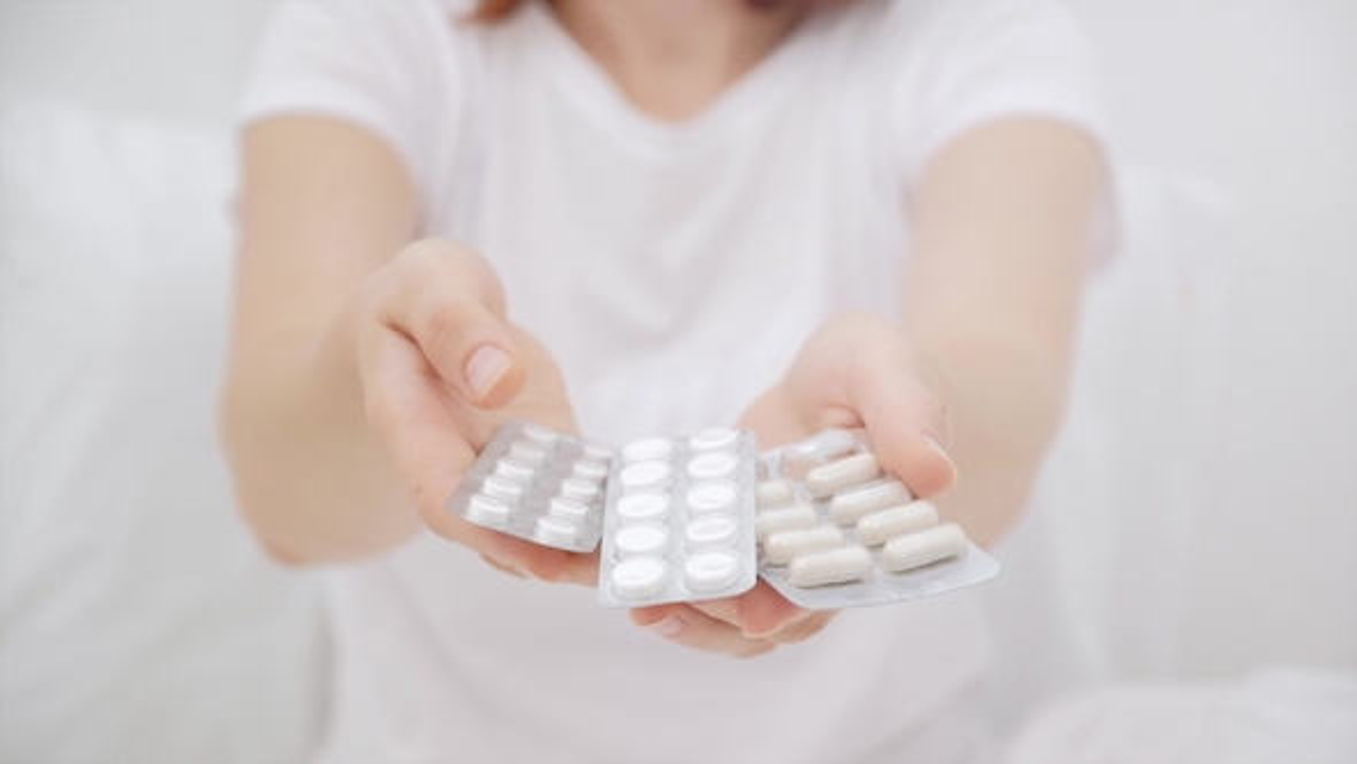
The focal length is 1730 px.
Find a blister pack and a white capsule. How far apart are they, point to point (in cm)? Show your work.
Blister pack: at (854, 530), depth ~ 46.5 cm
White capsule: at (831, 567), depth ~ 43.4 cm
Offset across the image ~ 1.1 cm
Depth offset = 46.5 - 43.4 = 3.1 cm
Distance = sqrt(offset across the image**2 + depth offset**2) = sqrt(1.1**2 + 3.1**2) = 3.3 cm
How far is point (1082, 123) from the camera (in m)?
0.656
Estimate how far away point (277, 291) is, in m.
0.613
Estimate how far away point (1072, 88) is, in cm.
65.9
